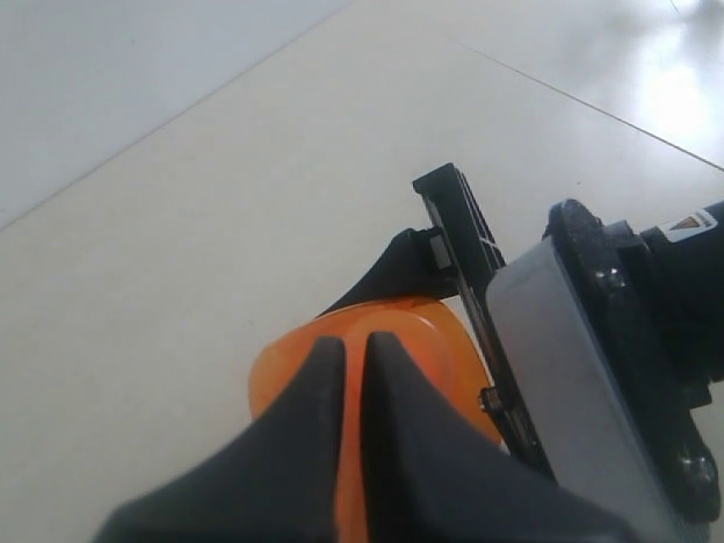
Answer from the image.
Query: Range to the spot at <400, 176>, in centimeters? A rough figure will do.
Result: about 57 centimeters
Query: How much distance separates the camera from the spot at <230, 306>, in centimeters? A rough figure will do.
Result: about 47 centimeters
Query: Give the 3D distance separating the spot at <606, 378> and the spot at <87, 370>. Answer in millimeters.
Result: about 394 millimeters
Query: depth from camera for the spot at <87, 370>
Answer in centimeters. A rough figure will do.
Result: about 43 centimeters
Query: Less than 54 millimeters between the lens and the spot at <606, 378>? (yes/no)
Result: no
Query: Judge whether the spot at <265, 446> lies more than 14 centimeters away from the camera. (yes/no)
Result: no
